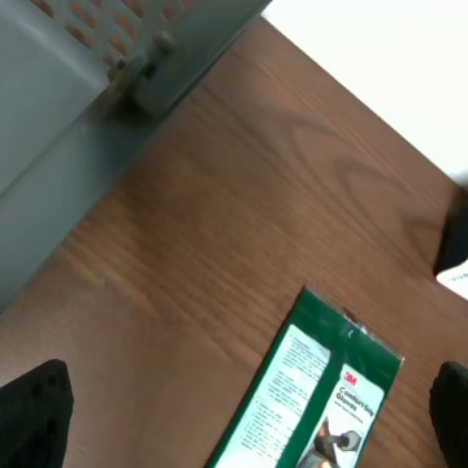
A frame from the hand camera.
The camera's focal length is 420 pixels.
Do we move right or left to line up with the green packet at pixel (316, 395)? right
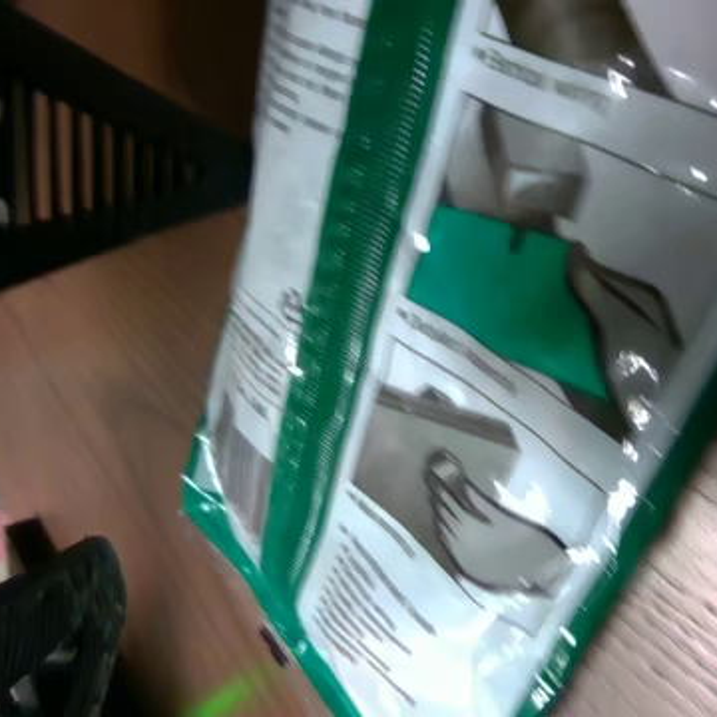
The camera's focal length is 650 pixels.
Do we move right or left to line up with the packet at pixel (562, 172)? right
